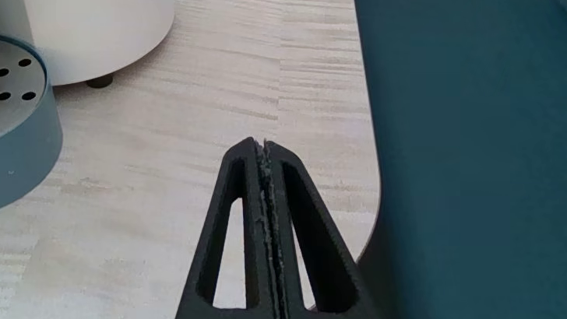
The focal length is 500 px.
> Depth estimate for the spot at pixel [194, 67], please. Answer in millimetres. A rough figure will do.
390 millimetres.
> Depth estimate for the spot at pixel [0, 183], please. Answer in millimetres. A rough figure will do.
259 millimetres.
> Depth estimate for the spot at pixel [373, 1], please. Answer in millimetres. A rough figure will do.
1108 millimetres.
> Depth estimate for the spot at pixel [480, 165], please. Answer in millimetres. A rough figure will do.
771 millimetres.
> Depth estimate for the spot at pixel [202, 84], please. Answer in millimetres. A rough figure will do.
374 millimetres.
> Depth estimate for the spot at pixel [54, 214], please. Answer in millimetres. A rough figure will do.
271 millimetres.
